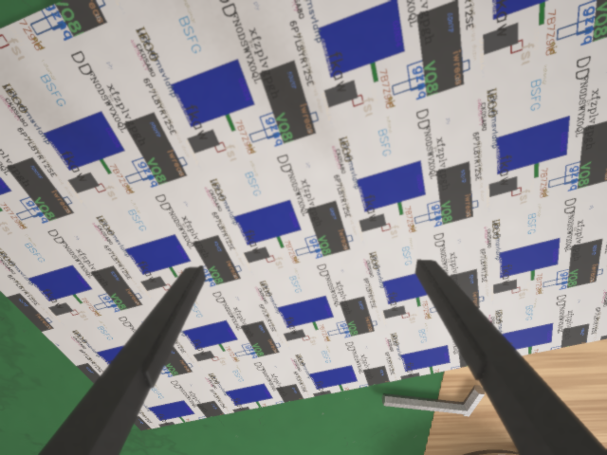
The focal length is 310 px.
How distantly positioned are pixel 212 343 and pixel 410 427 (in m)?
0.142

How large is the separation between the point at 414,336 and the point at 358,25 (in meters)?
0.143

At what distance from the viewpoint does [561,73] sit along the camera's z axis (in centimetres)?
10.2

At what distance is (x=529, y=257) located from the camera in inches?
5.39

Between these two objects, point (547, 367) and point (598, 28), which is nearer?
point (598, 28)

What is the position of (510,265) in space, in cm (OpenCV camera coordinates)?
(9.5, 1.8, 13.9)

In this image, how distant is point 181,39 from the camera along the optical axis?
0.098m

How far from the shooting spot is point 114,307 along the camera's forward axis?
0.498ft

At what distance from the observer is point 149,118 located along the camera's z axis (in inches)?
4.31

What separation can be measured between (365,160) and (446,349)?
0.116m

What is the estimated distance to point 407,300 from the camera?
0.149 meters

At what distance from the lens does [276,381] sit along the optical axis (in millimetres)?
178

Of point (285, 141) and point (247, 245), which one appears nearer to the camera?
point (285, 141)

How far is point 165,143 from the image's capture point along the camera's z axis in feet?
0.373

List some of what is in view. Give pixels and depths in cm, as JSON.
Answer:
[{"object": "hex key", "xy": [436, 403], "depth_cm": 18.2}]

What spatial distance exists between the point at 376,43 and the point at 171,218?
0.101m

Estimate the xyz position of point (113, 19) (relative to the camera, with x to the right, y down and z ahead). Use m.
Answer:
(-0.060, -0.065, 0.096)
